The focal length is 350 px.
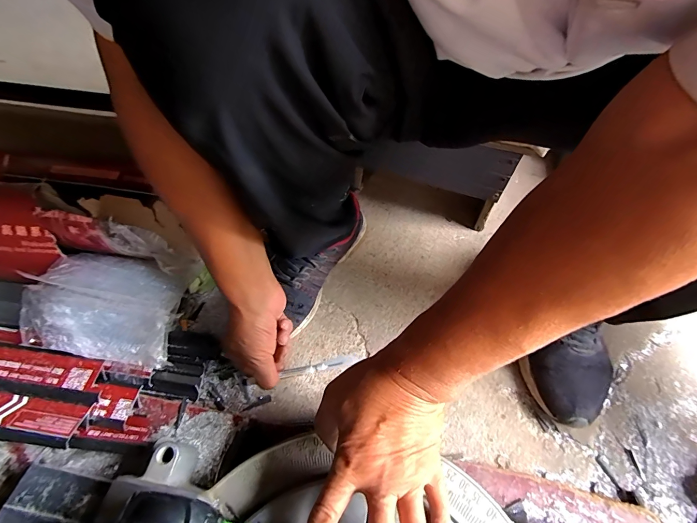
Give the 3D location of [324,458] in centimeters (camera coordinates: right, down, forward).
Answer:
(-2.4, 20.0, 35.4)

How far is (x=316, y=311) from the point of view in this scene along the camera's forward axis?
0.543 m

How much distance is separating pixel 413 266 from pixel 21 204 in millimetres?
538

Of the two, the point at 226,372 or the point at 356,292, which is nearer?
the point at 226,372

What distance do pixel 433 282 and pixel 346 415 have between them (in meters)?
0.337

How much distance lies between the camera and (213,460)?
0.393 meters

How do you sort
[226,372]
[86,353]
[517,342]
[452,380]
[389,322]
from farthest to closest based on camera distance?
[389,322] → [226,372] → [86,353] → [452,380] → [517,342]

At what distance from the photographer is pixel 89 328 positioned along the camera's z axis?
39.1 cm

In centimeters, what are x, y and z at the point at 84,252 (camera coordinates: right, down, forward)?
(-32.9, -1.1, 43.7)

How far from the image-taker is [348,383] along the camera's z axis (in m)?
0.309

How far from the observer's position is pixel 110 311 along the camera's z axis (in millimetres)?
382

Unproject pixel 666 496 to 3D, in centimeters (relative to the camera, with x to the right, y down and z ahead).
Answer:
(38.3, 28.4, 42.2)

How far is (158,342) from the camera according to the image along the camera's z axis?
15.58 inches

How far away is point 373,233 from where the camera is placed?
25.30 inches

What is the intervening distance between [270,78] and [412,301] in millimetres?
450

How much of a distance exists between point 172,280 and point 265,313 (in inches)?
5.80

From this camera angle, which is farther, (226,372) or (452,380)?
(226,372)

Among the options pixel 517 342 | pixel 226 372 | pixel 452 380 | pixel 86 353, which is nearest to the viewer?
pixel 517 342

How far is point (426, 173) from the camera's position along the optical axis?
1.914 ft

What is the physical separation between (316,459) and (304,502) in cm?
4.5

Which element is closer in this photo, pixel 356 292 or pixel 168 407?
pixel 168 407

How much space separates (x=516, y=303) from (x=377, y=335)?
32.1 centimetres

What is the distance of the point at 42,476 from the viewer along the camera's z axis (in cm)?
33.6
